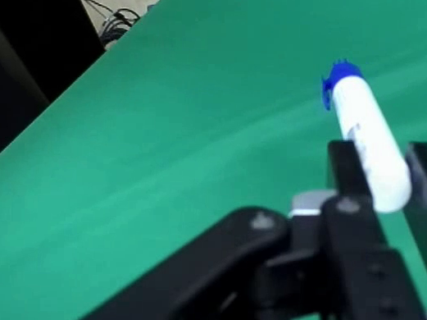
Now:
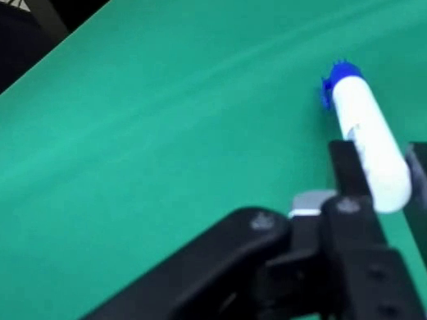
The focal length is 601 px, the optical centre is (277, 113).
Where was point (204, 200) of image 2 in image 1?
hidden
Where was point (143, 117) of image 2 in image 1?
[112, 192]
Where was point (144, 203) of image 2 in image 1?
[116, 271]
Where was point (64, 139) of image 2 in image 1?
[45, 211]
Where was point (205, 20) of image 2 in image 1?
[164, 100]
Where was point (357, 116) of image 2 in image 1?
moved
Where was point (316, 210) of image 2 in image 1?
on the gripper
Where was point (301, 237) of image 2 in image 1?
on the gripper
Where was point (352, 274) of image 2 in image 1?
on the gripper
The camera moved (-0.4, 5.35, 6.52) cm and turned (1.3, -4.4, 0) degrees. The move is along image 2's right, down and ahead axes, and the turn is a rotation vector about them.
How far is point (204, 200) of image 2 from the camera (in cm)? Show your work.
In image 1: hidden, so can't triangulate
Depth by eye ≈ 26.0 cm
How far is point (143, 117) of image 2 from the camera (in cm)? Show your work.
In image 1: (112, 192)
Lens distortion: small
Corrected for the turn = (112, 192) rotated by (-1.3, 4.4, 0) degrees = (160, 204)
Parallax in y = 204 - 117 = 87 px
Pixels from centre = 204 - 113 = 91 px
Depth = (focal length × move down - pixels from centre × move ahead) / parallax = (601 × 5.35 - 91 × 6.52) / 87 = (3215.35 - 593.32) / 87 = 2622.03 / 87 = 30.1 cm
